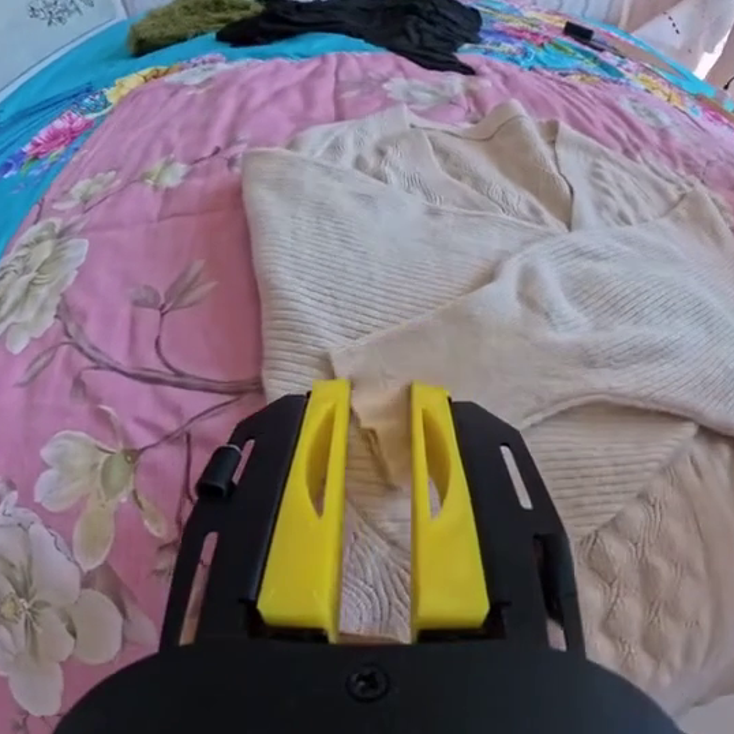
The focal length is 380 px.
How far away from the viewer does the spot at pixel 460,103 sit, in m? 0.484 meters.
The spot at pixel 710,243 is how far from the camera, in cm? 34.0 centimeters.
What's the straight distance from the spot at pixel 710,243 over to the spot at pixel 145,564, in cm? 62.9 centimeters.
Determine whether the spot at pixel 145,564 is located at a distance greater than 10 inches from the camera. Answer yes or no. No.
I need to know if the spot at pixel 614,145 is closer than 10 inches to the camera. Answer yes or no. No.
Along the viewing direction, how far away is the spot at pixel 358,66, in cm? 57.0 centimeters.
